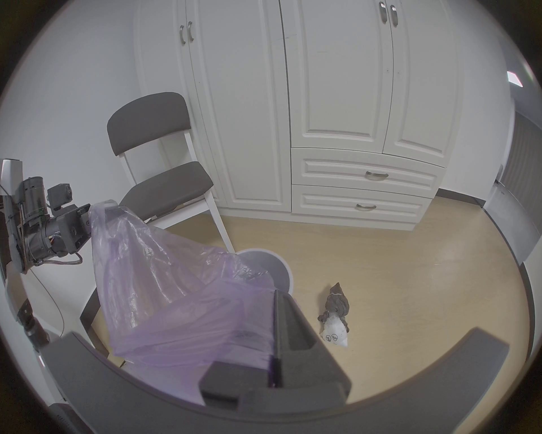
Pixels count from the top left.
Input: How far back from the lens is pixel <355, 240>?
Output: 0.732 metres
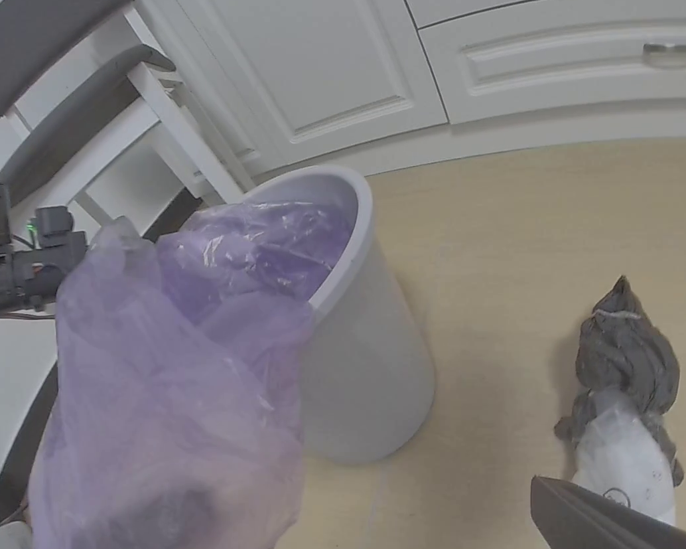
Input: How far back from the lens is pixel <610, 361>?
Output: 0.196 metres
